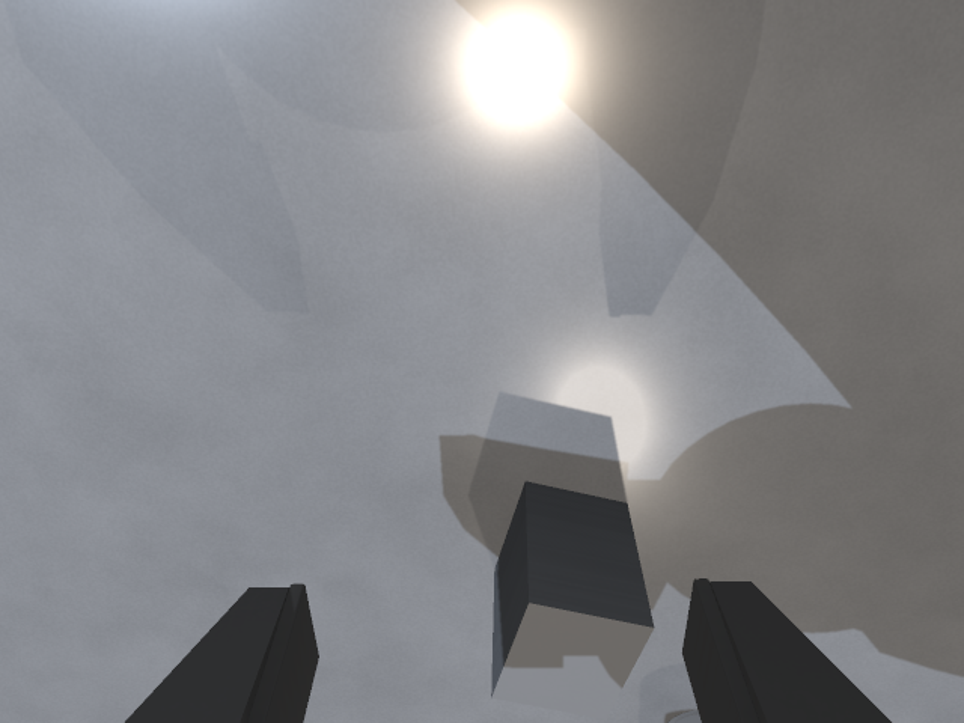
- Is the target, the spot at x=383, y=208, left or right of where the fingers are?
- Left, I think.
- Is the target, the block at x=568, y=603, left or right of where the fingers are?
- Right, I think.
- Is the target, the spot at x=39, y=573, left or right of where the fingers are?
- Left, I think.
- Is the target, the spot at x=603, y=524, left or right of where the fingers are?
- Right, I think.
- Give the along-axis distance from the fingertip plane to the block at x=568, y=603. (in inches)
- 0.7 in more.
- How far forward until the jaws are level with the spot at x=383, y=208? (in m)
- Roughly 0.055 m.
